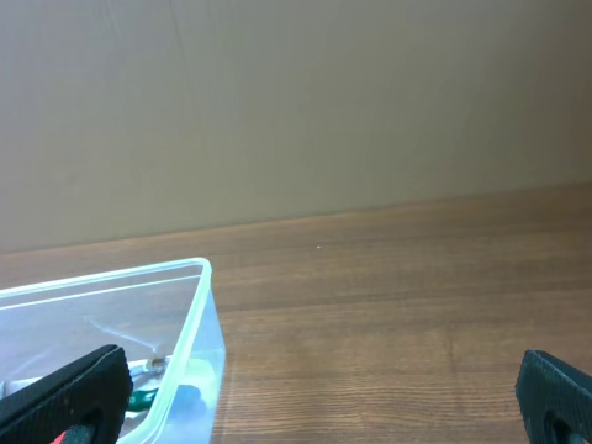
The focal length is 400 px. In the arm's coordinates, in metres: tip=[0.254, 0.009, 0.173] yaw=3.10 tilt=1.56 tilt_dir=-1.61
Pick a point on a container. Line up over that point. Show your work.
Container: at (12, 332)
Where the gripper would land: below the image
Error right in the image ~ -0.310 m
Error up in the image ~ 0.214 m
Image right, in the arm's axes = (cos(yaw), sin(yaw)) = (cos(3.10), sin(3.10)) = (-0.999, 0.042)
Image up, in the arm's axes = (-sin(yaw), cos(yaw)) = (-0.042, -0.999)
Move = error right * image right + error up * image up = -0.310 * (-0.999, 0.042) + 0.214 * (-0.042, -0.999) = (0.301, -0.227) m
Goal = tip + move = (0.254, 0.009) + (0.301, -0.227) = (0.555, -0.218) m
Length of the move = sqrt(0.301**2 + (-0.227)**2) = 0.377 m
Lined up before moving (within 0.02 m)? 0.377 >= 0.02, so no
